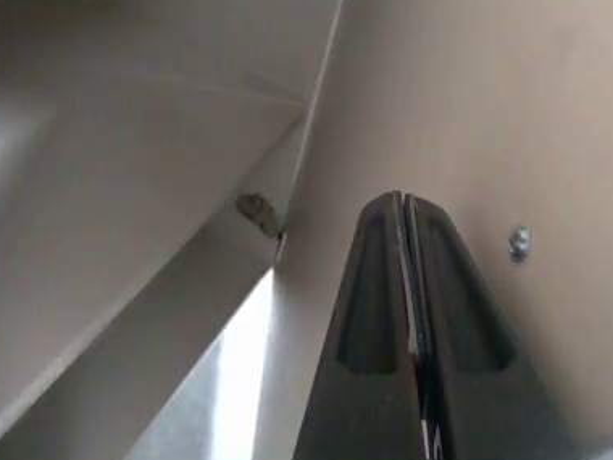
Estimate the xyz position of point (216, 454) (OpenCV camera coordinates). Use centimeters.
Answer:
(-11.0, 28.1, 67.0)

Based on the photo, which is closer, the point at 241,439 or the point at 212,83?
the point at 212,83

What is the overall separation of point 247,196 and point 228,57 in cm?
16.4

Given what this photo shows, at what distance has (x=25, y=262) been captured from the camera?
0.347 m

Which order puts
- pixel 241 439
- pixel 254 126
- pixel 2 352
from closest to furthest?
pixel 2 352, pixel 254 126, pixel 241 439

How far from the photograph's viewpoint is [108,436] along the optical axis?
0.556 m

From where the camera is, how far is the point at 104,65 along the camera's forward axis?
1.559ft

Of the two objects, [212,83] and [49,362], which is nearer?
[49,362]

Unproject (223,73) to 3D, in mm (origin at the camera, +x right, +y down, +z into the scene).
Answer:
(-76, -146, 505)

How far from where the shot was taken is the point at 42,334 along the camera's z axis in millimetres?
322

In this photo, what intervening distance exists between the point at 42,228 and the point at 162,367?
291mm

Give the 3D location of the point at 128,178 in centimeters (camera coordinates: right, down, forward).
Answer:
(-13.0, -3.8, 40.6)

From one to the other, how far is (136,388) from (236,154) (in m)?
0.302

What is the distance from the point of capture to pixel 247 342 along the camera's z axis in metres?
0.743

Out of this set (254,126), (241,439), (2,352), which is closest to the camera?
(2,352)

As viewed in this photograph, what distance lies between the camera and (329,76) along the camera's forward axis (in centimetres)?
45.2

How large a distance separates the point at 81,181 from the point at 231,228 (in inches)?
11.56

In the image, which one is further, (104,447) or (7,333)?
(104,447)

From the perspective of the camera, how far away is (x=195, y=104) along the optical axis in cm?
47.3

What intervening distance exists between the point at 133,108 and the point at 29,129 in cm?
7.7

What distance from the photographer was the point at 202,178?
42.3cm

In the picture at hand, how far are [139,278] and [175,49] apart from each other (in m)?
0.251

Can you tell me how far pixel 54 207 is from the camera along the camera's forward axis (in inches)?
14.83
